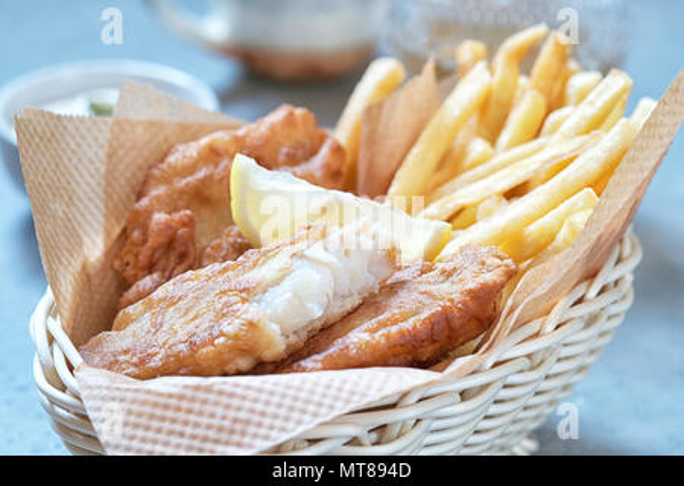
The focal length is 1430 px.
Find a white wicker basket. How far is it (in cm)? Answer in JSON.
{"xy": [418, 410], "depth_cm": 42.8}
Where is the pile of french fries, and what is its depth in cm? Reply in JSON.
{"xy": [509, 143], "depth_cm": 56.3}
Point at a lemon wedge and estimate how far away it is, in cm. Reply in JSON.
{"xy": [315, 204], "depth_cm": 48.8}
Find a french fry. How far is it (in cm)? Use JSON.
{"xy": [549, 192], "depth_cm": 50.9}
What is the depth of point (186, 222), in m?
0.526
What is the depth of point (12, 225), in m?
0.680
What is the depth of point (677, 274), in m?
0.641
